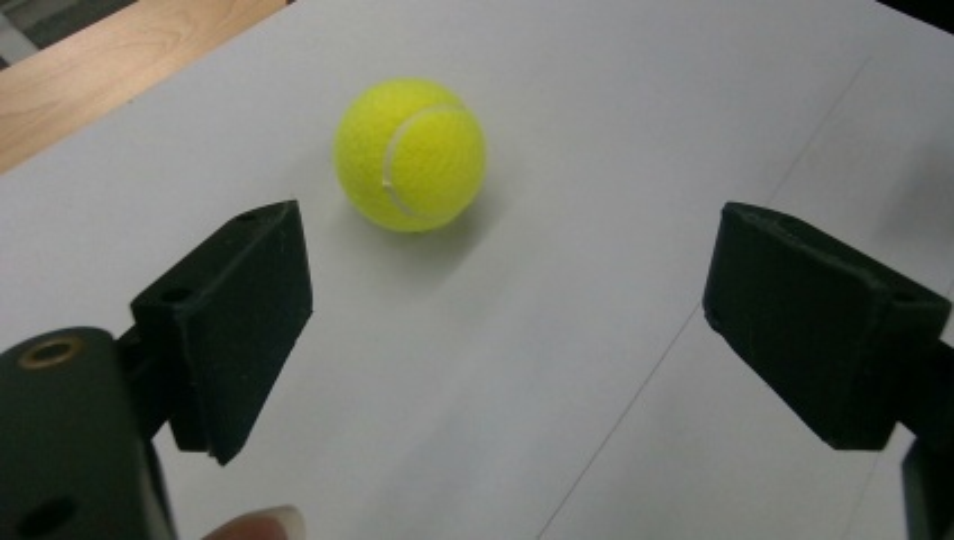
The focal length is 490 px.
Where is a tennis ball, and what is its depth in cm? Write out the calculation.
Position in the image: (408, 140)
Edge pixels: (409, 79), (409, 230)
Size in the image = 230 - 79 = 151 px
Actual size ≈ 6.1 cm
Depth = focal length × actual size / size in the image = 490 × 6.1 / 151 = 19.8 cm
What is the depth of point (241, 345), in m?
0.076
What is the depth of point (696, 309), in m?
0.231
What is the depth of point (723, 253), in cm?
9.4
